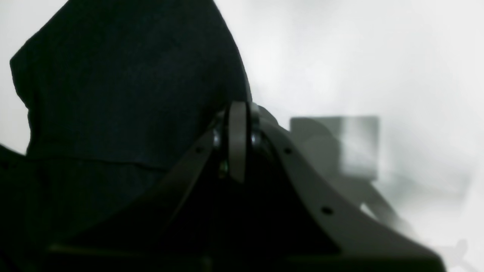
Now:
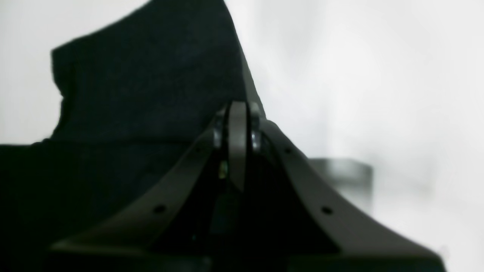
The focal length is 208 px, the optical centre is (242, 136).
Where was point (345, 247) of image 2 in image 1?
on the gripper
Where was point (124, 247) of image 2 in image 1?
on the gripper
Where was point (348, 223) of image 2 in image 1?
on the gripper
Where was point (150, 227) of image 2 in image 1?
on the gripper
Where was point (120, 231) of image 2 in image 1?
on the gripper
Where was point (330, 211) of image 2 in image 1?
on the gripper
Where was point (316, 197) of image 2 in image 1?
on the gripper
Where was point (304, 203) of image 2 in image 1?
on the gripper
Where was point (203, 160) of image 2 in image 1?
on the gripper
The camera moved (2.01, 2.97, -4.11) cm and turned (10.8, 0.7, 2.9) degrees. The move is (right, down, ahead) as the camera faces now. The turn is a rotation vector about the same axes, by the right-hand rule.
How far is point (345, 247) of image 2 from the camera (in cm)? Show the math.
Match in image 1: it moves with the camera, so can't triangulate
Estimated depth ≈ 4.6 cm
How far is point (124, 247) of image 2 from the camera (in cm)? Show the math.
Match in image 1: it moves with the camera, so can't triangulate
Estimated depth ≈ 4.5 cm
